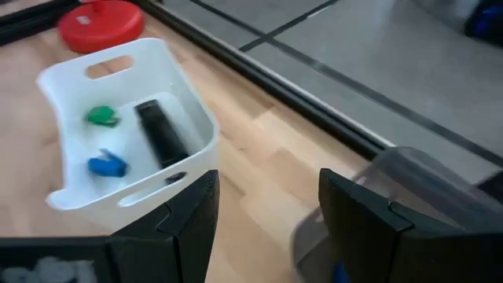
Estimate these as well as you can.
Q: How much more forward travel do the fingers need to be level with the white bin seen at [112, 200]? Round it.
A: About 7 cm.
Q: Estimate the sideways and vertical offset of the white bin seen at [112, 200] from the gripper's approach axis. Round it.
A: 11 cm left / 5 cm down.
